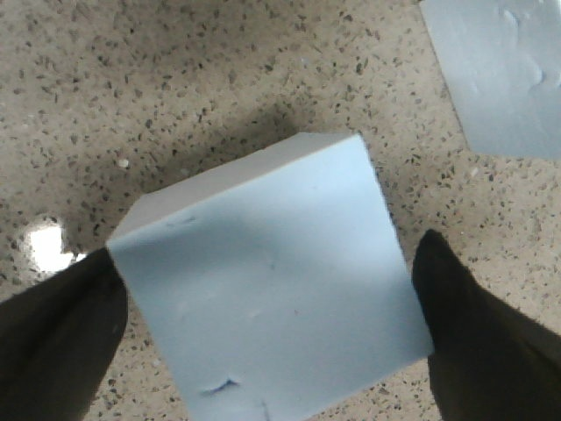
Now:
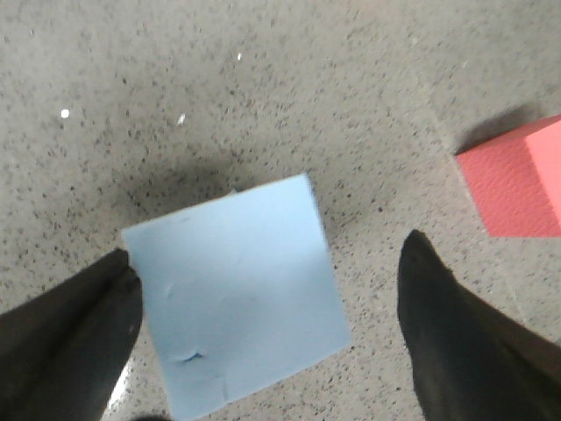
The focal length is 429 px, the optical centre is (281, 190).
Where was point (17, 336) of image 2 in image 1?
on the gripper
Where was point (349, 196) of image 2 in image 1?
out of view
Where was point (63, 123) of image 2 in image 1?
out of view
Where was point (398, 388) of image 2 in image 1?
out of view
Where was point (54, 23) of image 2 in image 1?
out of view
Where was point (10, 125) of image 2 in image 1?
out of view
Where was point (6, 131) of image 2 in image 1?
out of view
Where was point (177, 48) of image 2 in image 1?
out of view
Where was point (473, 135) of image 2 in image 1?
out of view
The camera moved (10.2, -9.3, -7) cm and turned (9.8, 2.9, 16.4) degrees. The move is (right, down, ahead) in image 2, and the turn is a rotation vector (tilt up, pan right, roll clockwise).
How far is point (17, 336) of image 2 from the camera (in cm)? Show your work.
Match in image 1: it moves with the camera, so can't triangulate
Depth by eye ≈ 6.7 cm
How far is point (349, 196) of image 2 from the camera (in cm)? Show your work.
Match in image 1: out of view, so can't triangulate
Depth by eye ≈ 27.3 cm
